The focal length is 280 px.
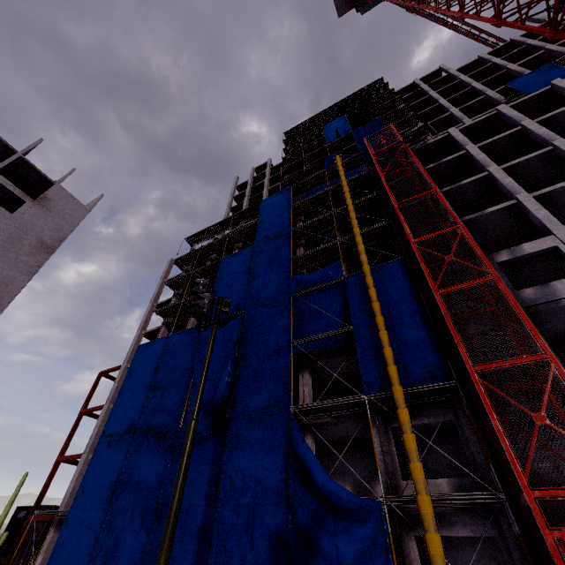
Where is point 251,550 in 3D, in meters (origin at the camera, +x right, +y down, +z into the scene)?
(-1.33, 11.37, 11.99)

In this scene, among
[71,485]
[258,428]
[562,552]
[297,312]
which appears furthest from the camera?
[71,485]

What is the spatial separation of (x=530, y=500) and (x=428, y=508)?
2.86 metres

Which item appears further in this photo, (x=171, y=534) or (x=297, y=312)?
(x=297, y=312)

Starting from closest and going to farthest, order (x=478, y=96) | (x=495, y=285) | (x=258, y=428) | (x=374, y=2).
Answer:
(x=495, y=285)
(x=258, y=428)
(x=478, y=96)
(x=374, y=2)

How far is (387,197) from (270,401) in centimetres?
1801

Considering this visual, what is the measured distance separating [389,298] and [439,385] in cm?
526

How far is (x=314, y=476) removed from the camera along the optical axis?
12.0 m

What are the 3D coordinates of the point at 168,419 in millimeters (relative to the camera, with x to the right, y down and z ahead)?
(-7626, 9157, 18844)

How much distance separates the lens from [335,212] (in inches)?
972

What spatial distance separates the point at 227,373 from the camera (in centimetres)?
1827

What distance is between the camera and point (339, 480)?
1711 cm

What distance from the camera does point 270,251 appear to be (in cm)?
2538

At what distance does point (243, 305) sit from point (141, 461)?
12021mm

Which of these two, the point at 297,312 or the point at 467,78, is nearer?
the point at 297,312

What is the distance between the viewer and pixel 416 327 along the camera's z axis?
1451 cm

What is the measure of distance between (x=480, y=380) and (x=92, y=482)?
23613 mm

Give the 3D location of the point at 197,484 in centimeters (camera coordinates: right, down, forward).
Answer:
(-453, 1072, 1502)

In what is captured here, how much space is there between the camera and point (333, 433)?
16641mm

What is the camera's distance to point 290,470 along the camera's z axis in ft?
43.3

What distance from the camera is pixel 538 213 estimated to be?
56.0ft

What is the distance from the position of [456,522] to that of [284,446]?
7.41 meters

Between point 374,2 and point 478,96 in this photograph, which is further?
point 374,2
